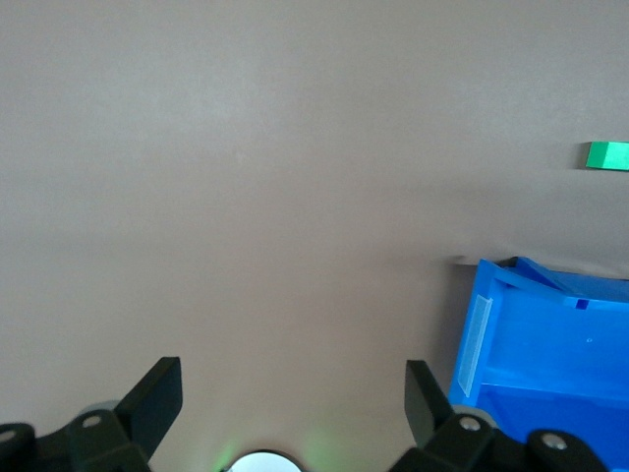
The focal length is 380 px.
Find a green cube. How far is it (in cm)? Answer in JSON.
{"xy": [610, 156], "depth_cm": 50.6}
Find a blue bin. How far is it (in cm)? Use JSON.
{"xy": [543, 363], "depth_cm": 59.9}
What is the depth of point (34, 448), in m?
0.100
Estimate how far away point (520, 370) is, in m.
0.605
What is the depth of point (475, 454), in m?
0.092
